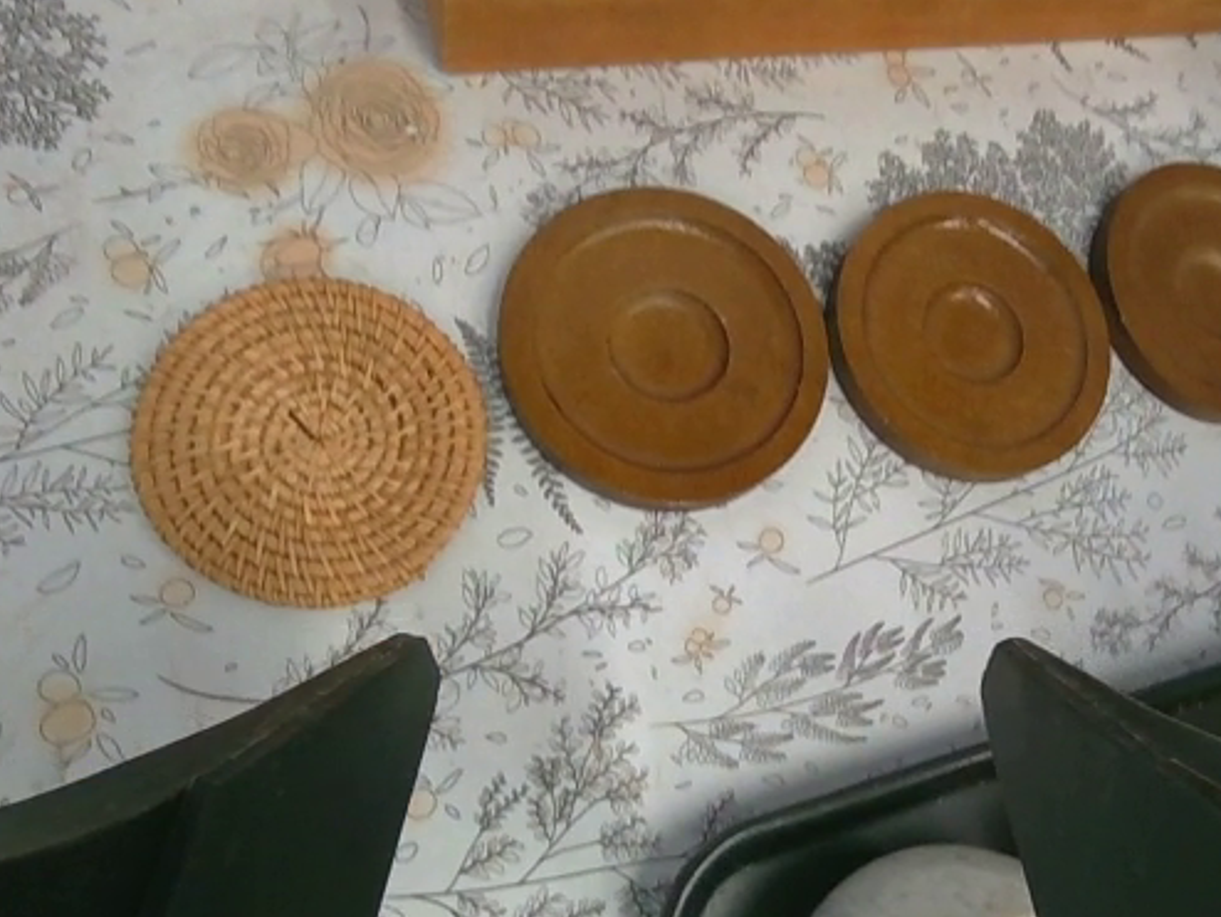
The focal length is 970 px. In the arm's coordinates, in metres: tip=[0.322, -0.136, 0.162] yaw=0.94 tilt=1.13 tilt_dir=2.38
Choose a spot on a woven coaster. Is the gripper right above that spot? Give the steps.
Woven coaster: pixel (310, 433)
Where the gripper would land: (573, 709)
Offset right in the image ≈ -0.080 m
Offset up in the image ≈ 0.078 m
Image right, in the arm's axes = (cos(yaw), sin(yaw)) = (cos(0.94), sin(0.94)) = (0.590, 0.808)
Image up, in the arm's axes = (-sin(yaw), cos(yaw)) = (-0.808, 0.590)
Move = offset right · image right + offset up · image up = -0.080 · (0.590, 0.808) + 0.078 · (-0.808, 0.590) = (-0.110, -0.019) m
Goal = tip + move = (0.322, -0.136) + (-0.110, -0.019) = (0.212, -0.155) m
Distance to move = √((-0.110)² + (-0.019)²) = 0.112 m
Lined up (within 0.02 m)? 0.112 ≥ 0.02, so no
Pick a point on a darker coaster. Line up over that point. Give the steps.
Darker coaster: pixel (1204, 268)
Where the gripper would land: (573, 709)
Offset right in the image ≈ 0.245 m
Offset up in the image ≈ 0.179 m
Image right, in the arm's axes = (cos(yaw), sin(yaw)) = (cos(0.94), sin(0.94)) = (0.590, 0.808)
Image up, in the arm's axes = (-sin(yaw), cos(yaw)) = (-0.808, 0.590)
Move = offset right · image right + offset up · image up = 0.245 · (0.590, 0.808) + 0.179 · (-0.808, 0.590) = (0.000, 0.304) m
Goal = tip + move = (0.322, -0.136) + (0.000, 0.304) = (0.322, 0.168) m
Distance to move = √(0.000² + 0.304²) = 0.304 m
Lined up before the move (within 0.02 m)? 0.304 ≥ 0.02, so no
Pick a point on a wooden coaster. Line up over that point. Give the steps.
Wooden coaster: pixel (661, 325)
Where the gripper would land: (573, 709)
Offset right in the image ≈ 0.022 m
Offset up in the image ≈ 0.125 m
Image right, in the arm's axes = (cos(yaw), sin(yaw)) = (cos(0.94), sin(0.94)) = (0.590, 0.808)
Image up, in the arm's axes = (-sin(yaw), cos(yaw)) = (-0.808, 0.590)
Move = offset right · image right + offset up · image up = 0.022 · (0.590, 0.808) + 0.125 · (-0.808, 0.590) = (-0.088, 0.092) m
Goal = tip + move = (0.322, -0.136) + (-0.088, 0.092) = (0.234, -0.044) m
Distance to move = √((-0.088)² + 0.092²) = 0.127 m
Lined up before the move (within 0.02 m)? 0.127 ≥ 0.02, so no
